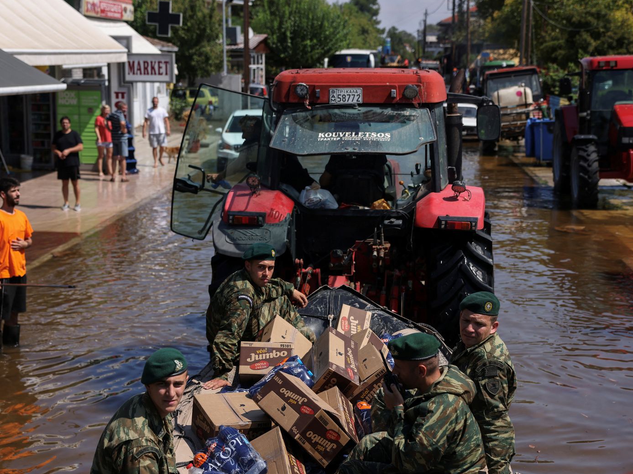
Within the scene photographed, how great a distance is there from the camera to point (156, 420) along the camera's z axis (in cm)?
376

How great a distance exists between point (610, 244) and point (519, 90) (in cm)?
1491

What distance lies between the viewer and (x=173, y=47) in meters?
37.2

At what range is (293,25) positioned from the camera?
157 ft

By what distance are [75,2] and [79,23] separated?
10.9 feet

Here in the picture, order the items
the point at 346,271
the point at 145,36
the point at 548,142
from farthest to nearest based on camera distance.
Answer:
the point at 145,36 > the point at 548,142 > the point at 346,271

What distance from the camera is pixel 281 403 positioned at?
486 centimetres

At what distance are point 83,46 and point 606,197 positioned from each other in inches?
462

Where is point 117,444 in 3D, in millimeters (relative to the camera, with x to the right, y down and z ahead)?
(-871, 910, 3610)

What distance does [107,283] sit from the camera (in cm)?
1065

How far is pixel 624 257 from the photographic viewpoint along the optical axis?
12.0 metres

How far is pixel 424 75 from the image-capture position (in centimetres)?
757

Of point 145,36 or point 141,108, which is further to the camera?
point 145,36

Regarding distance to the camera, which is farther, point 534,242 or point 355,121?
point 534,242

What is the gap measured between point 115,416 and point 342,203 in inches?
174

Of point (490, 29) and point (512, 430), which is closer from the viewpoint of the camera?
point (512, 430)

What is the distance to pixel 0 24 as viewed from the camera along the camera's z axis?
15.8 meters

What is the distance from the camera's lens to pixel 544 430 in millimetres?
6469

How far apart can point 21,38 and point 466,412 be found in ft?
46.1

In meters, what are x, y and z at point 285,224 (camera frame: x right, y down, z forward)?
(-0.27, -0.11, 7.08)

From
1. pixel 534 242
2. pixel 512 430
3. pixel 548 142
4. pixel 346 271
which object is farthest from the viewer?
pixel 548 142

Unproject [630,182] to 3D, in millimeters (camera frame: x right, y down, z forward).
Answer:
(6314, -1095, 16656)

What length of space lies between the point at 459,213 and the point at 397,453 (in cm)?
332
